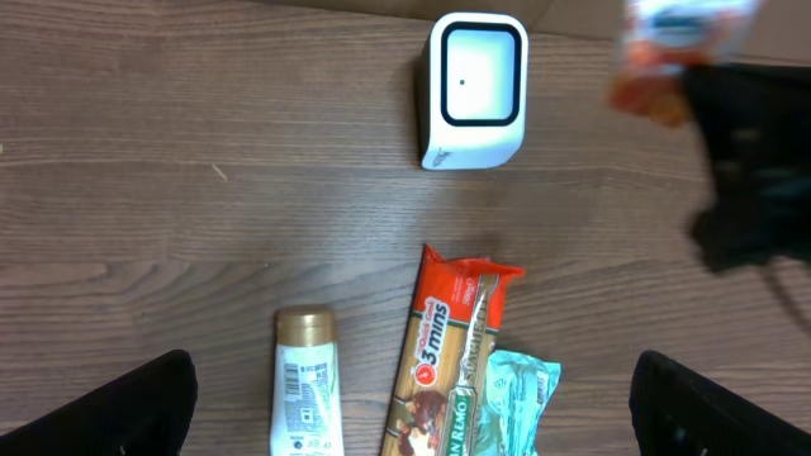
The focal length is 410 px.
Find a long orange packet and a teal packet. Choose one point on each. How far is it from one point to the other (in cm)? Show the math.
Long orange packet: pixel (458, 310), depth: about 36.0 cm
Teal packet: pixel (522, 378), depth: about 37.6 cm
Offset in the image plane: about 8.9 cm
Depth offset = 37.6 - 36.0 = 1.6 cm
Straight-line distance = sqrt(offset in the image plane^2 + depth offset^2) = sqrt(8.9^2 + 1.6^2) = 9.0 cm
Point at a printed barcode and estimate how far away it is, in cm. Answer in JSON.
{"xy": [292, 367], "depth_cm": 32.9}
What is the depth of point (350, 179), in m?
0.399
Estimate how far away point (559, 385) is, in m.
0.414
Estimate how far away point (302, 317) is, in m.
0.336
